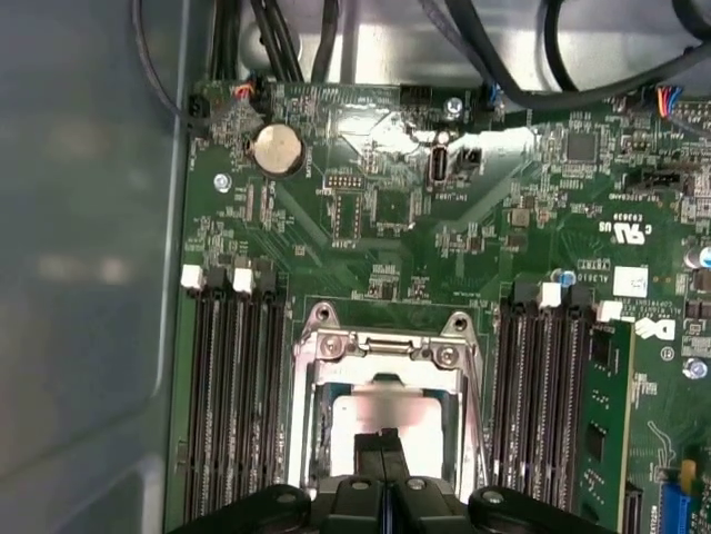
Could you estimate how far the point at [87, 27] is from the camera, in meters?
The point at [87, 27] is at a depth of 0.126 meters.
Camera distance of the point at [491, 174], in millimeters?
Along the camera's viewing axis, the point at [491, 174] is 179 millimeters out.
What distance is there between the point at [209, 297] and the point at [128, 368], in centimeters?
The distance of the point at [209, 297] from the point at [128, 368] is about 3.9 centimeters.
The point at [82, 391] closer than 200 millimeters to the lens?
yep
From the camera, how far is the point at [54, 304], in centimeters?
The depth of the point at [54, 304] is 12.1 centimeters.
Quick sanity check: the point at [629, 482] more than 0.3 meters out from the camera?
nope
